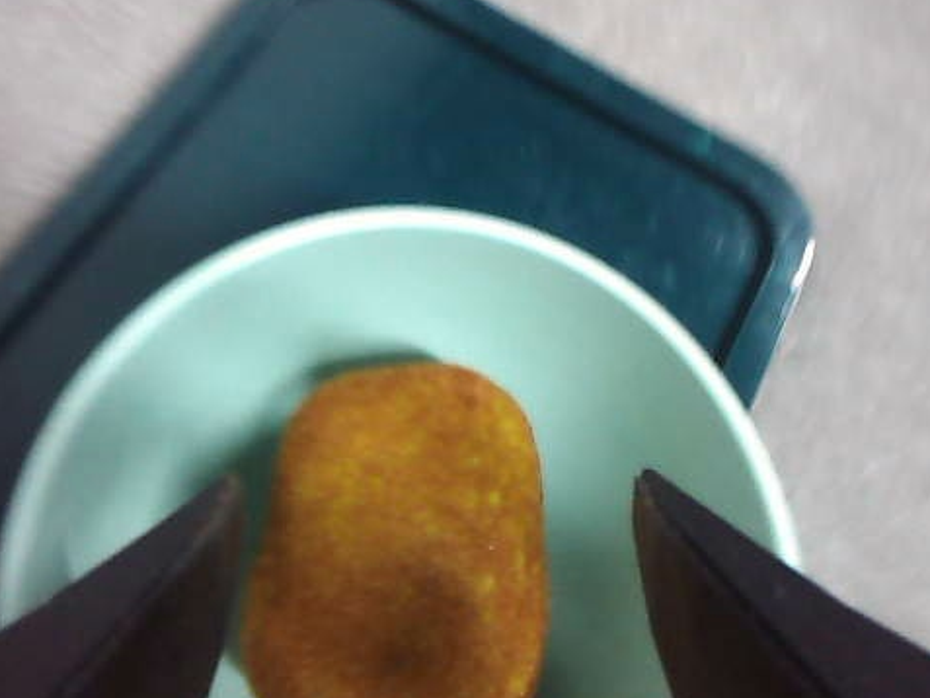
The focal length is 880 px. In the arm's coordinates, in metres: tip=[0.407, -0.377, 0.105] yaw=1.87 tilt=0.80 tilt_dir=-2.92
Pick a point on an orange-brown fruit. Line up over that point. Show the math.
Orange-brown fruit: at (400, 552)
Where the gripper would land: (436, 534)
Error right in the image: about -0.006 m
Error up in the image: about -0.002 m
Image right, in the arm's axes = (cos(yaw), sin(yaw)) = (cos(1.87), sin(1.87)) = (-0.295, 0.956)
Image up, in the arm's axes = (-sin(yaw), cos(yaw)) = (-0.956, -0.295)
Move = error right * image right + error up * image up = -0.006 * (-0.295, 0.956) + (-0.002) * (-0.956, -0.295) = (0.004, -0.005) m
Target = tip + move = (0.407, -0.377) + (0.004, -0.005) = (0.411, -0.382) m
Distance to move = sqrt(0.004^2 + (-0.005)^2) = 0.006 m
Lined up already (within 0.02 m)? 0.006 < 0.02, so yes
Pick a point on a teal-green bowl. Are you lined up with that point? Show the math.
Teal-green bowl: at (192, 387)
Where the gripper would land: (436, 534)
Error right in the image: about -0.045 m
Error up in the image: about 0.030 m
Image right, in the arm's axes = (cos(yaw), sin(yaw)) = (cos(1.87), sin(1.87)) = (-0.295, 0.956)
Image up, in the arm's axes = (-sin(yaw), cos(yaw)) = (-0.956, -0.295)
Move = error right * image right + error up * image up = -0.045 * (-0.295, 0.956) + 0.030 * (-0.956, -0.295) = (-0.015, -0.052) m
Target = tip + move = (0.407, -0.377) + (-0.015, -0.052) = (0.392, -0.429) m
Distance to move = sqrt((-0.015)^2 + (-0.052)^2) = 0.054 m
Lined up (within 0.02 m)? 0.054 >= 0.02, so no
